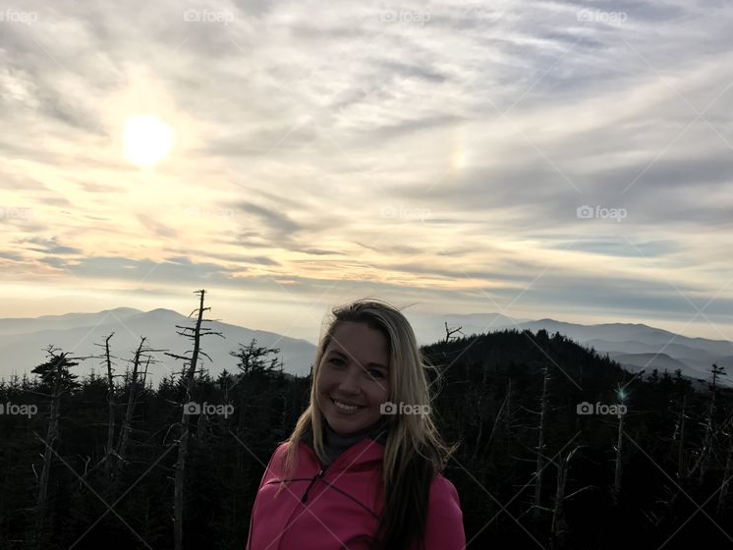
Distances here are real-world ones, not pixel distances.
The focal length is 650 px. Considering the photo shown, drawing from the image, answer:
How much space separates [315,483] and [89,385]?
35.5 ft

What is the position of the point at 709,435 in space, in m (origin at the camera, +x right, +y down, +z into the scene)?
(8.03, 3.75, 14.93)

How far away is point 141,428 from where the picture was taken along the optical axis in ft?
37.9

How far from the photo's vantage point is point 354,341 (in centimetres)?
139

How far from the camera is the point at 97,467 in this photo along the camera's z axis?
11.4 meters

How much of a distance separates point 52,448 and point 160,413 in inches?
70.2

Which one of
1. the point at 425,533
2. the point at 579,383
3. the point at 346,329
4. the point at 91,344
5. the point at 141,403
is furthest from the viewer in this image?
the point at 579,383

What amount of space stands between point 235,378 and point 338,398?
414 inches

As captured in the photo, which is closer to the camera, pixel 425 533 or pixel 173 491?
pixel 425 533

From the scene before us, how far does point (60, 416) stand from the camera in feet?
34.5

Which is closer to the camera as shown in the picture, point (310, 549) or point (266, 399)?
point (310, 549)

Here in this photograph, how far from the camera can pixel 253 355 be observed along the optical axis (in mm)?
9079

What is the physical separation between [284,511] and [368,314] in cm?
44

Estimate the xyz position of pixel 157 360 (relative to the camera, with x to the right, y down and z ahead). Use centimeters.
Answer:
(-288, 119, 907)

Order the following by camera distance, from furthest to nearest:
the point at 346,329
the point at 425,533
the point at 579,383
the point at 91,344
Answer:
1. the point at 579,383
2. the point at 91,344
3. the point at 346,329
4. the point at 425,533

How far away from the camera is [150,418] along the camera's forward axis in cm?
1172

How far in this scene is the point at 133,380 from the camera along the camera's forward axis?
32.4 ft

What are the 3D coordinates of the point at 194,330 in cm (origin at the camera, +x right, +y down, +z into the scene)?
(-237, 76, 901)

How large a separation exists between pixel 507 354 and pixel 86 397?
34.7ft

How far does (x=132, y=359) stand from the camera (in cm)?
904

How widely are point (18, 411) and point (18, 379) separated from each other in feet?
1.84

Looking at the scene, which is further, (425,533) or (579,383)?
(579,383)

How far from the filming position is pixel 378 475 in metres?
1.31
